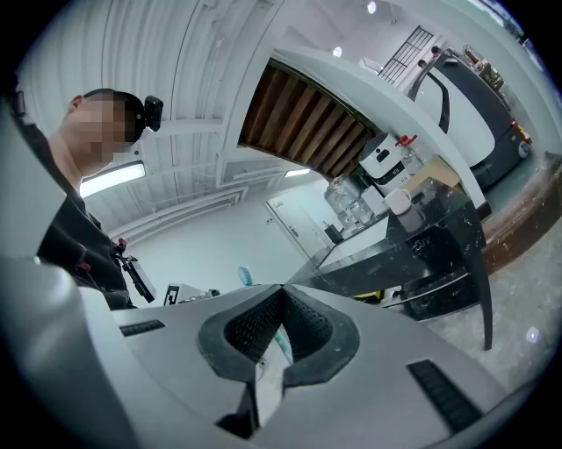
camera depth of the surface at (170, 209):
182cm
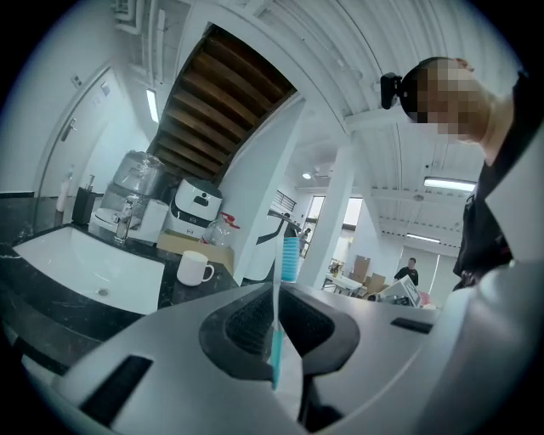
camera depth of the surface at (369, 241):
507cm
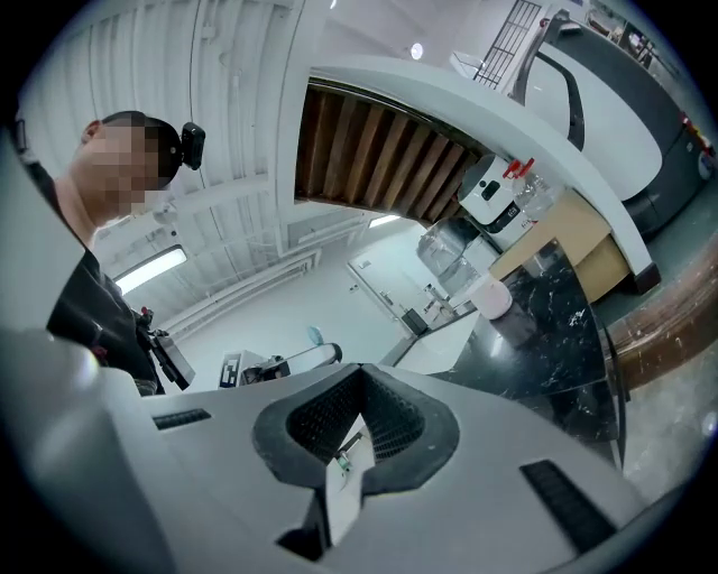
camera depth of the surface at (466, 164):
177cm
